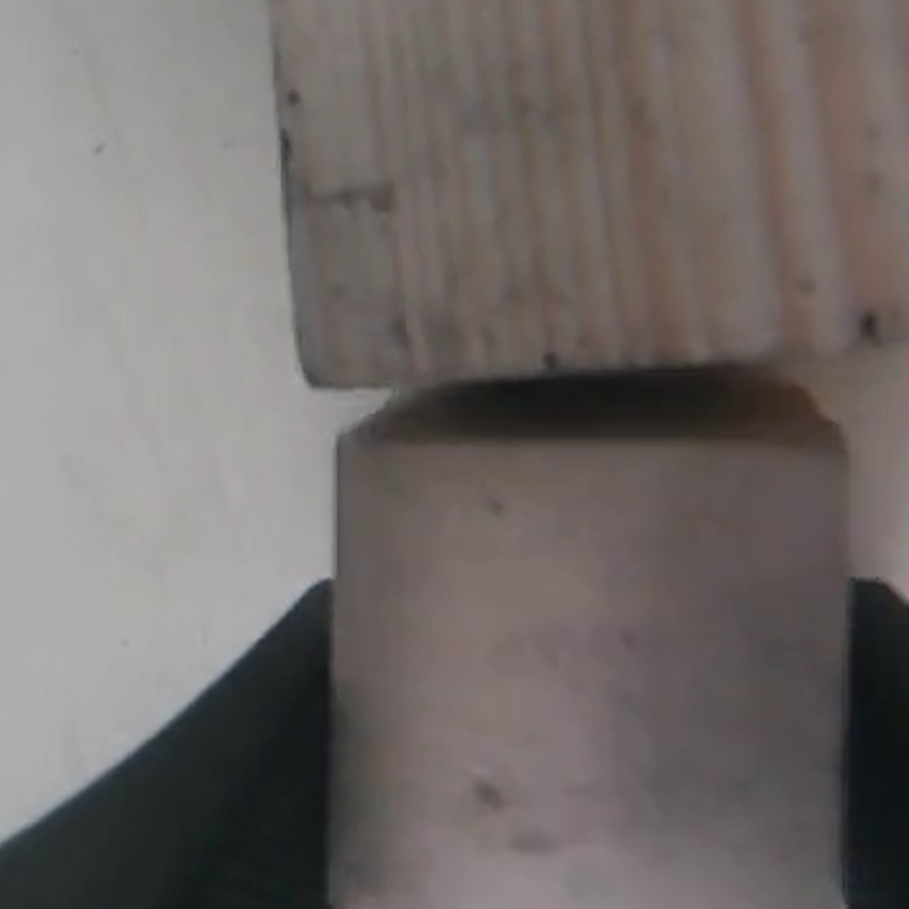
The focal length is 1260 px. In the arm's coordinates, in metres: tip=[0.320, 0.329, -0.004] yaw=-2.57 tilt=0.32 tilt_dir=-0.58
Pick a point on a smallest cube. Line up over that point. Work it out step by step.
Smallest cube: pixel (588, 665)
Spot straight below the gripper: (590, 657)
Gap right in the image ≈ 0.003 m
Gap up in the image ≈ 0.009 m
Image right, in the arm's axes = (cos(yaw), sin(yaw)) = (cos(-2.57), sin(-2.57)) = (-0.841, -0.541)
Image up, in the arm's axes = (-sin(yaw), cos(yaw)) = (0.541, -0.841)
Move = gap right × image right + gap up × image up = 0.003 × (-0.841, -0.541) + 0.009 × (0.541, -0.841) = (0.002, -0.009) m
Goal = tip + move = (0.320, 0.329) + (0.002, -0.009) = (0.322, 0.320) m
Length of the move = √(0.002² + (-0.009)²) = 0.009 m
Lined up before the move (within 0.02 m)? 0.009 < 0.02, so yes
